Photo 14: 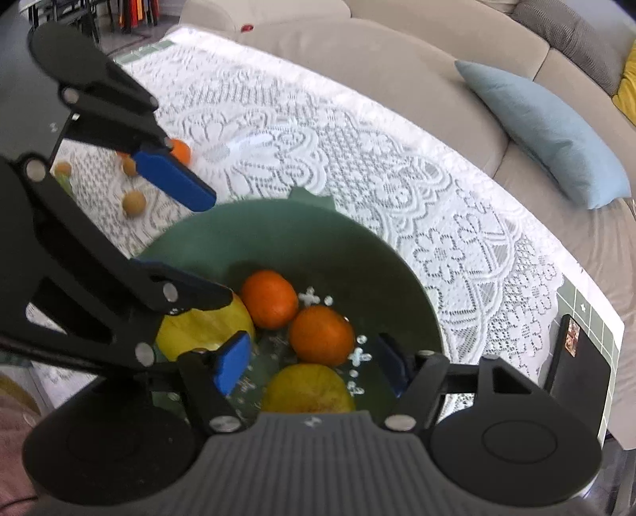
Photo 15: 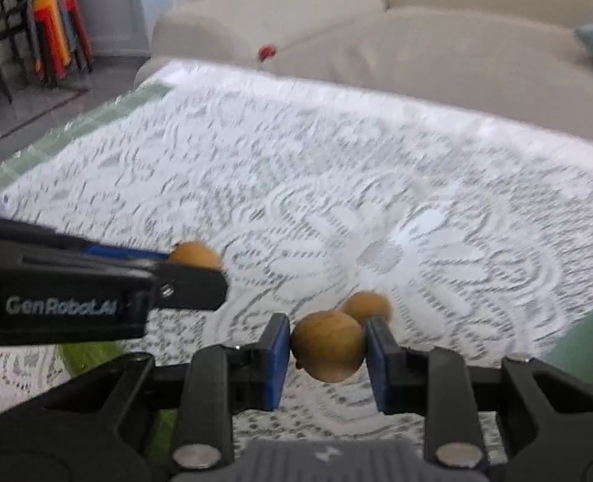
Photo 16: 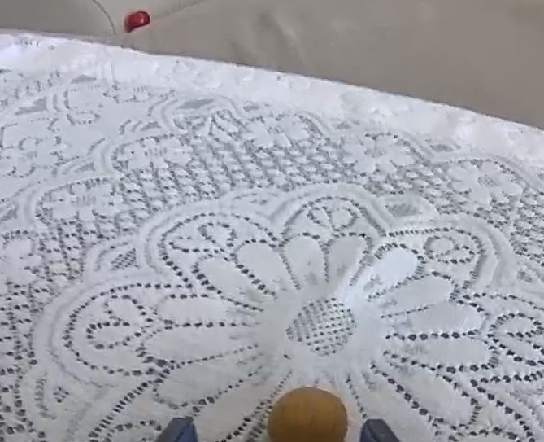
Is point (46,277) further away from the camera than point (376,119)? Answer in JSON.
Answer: {"answer": false}
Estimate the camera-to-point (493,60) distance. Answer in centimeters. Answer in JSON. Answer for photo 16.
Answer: {"answer_cm": 58}
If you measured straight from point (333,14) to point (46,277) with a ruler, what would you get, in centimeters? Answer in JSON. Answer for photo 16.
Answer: {"answer_cm": 51}
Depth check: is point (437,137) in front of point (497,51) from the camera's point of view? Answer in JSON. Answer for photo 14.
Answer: {"answer": true}
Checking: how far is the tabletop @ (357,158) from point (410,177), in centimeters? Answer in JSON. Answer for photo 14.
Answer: {"answer_cm": 7}
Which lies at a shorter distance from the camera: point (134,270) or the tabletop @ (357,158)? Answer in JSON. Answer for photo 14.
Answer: {"answer": "point (134,270)"}
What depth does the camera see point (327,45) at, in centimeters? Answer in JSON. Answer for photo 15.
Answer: {"answer_cm": 75}
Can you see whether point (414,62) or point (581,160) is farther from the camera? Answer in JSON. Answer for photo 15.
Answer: {"answer": "point (414,62)"}
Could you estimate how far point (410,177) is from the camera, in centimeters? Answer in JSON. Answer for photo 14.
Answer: {"answer_cm": 35}
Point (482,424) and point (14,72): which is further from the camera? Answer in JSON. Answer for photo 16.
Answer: {"answer": "point (14,72)"}
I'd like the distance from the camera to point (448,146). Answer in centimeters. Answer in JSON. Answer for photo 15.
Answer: {"answer_cm": 43}
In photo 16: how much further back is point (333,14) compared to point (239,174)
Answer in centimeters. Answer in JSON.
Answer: {"answer_cm": 30}
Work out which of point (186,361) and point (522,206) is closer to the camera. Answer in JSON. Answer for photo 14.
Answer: {"answer": "point (186,361)"}
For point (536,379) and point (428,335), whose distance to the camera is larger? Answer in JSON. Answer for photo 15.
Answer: {"answer": "point (428,335)"}
